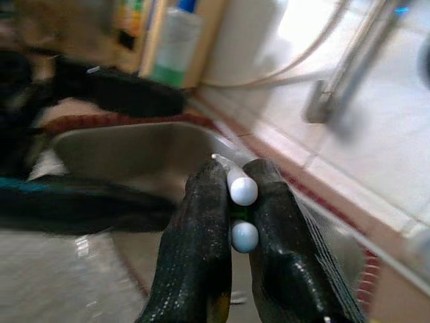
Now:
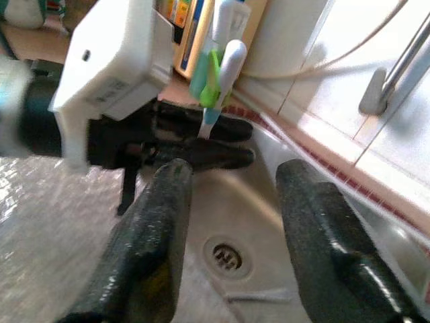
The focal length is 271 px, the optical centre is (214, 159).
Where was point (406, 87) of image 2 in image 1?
[346, 97]
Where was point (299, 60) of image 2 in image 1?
[253, 70]
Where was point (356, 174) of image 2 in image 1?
[304, 177]
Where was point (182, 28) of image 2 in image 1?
[137, 37]
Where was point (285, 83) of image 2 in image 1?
[241, 91]
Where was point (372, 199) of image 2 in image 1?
[316, 201]
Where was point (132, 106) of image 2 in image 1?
moved
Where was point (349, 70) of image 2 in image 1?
[297, 79]
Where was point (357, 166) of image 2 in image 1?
[306, 170]
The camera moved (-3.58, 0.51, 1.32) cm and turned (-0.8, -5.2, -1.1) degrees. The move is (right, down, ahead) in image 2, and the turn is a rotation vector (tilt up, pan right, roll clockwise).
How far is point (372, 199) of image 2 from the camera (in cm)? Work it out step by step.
Match in image 1: (316, 201)
Lens distortion: small
Corrected for the turn = (316, 201) rotated by (0.8, 5.2, 1.1) degrees = (344, 201)
Shift in x = 344 − 372 = -28 px
Pixels from centre = 344 − 214 = 130 px
Depth = (focal length × move right − pixels from centre × move ahead) ÷ shift = (271 × (-3.58) − 130 × 1.32) ÷ (-28) = (-970.18 − 171.6) ÷ (-28) = -1141.78 ÷ (-28) = 40.8 cm
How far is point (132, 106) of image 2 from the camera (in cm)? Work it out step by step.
Match in image 1: it moved, so can't triangulate
Depth by eye ≈ 11.5 cm
